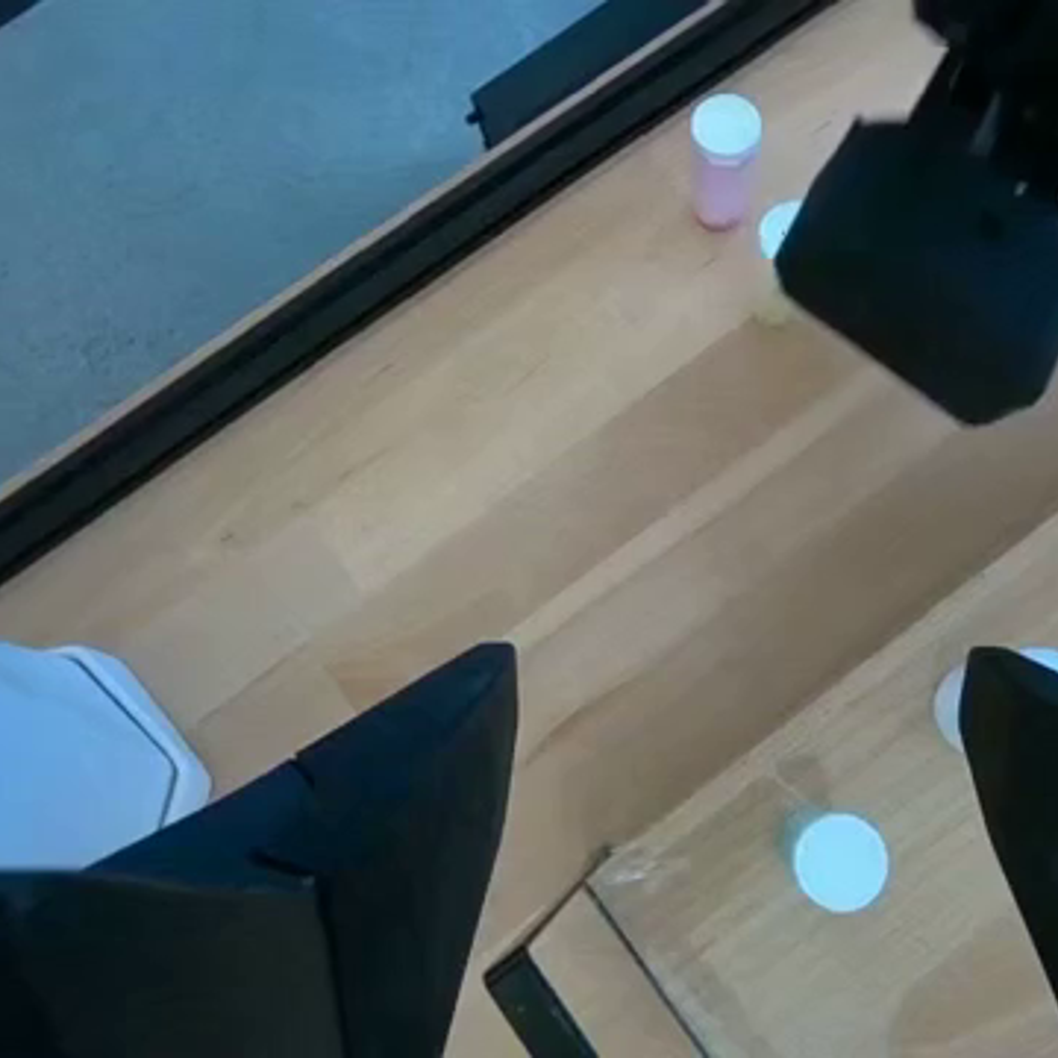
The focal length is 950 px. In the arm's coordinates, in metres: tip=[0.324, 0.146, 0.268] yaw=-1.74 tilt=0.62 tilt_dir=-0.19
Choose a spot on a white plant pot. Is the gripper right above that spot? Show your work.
White plant pot: at (72, 765)
Where the gripper would land: (669, 771)
Error right in the picture ≈ -0.188 m
Error up in the picture ≈ -0.002 m
Picture right, in the arm's axes = (cos(yaw), sin(yaw)) = (cos(-1.74), sin(-1.74)) = (-0.168, -0.986)
Picture up, in the arm's axes = (-sin(yaw), cos(yaw)) = (0.986, -0.168)
Move = error right · picture right + error up · picture up = -0.188 · (-0.168, -0.986) + (-0.002) · (0.986, -0.168) = (0.030, 0.186) m
Target = tip + move = (0.324, 0.146) + (0.030, 0.186) = (0.354, 0.332) m
Distance to move = √(0.030² + 0.186²) = 0.188 m
Lined up (within 0.02 m)? 0.188 ≥ 0.02, so no
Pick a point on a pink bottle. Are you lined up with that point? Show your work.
Pink bottle: at (724, 121)
Where the gripper would land: (669, 771)
Error right in the picture ≈ 0.020 m
Error up in the picture ≈ 0.245 m
Picture right, in the arm's axes = (cos(yaw), sin(yaw)) = (cos(-1.74), sin(-1.74)) = (-0.168, -0.986)
Picture up, in the arm's axes = (-sin(yaw), cos(yaw)) = (0.986, -0.168)
Move = error right · picture right + error up · picture up = 0.020 · (-0.168, -0.986) + 0.245 · (0.986, -0.168) = (0.238, -0.061) m
Target = tip + move = (0.324, 0.146) + (0.238, -0.061) = (0.562, 0.085) m
Distance to move = √(0.238² + (-0.061)²) = 0.246 m
Lined up (within 0.02 m)? 0.246 ≥ 0.02, so no
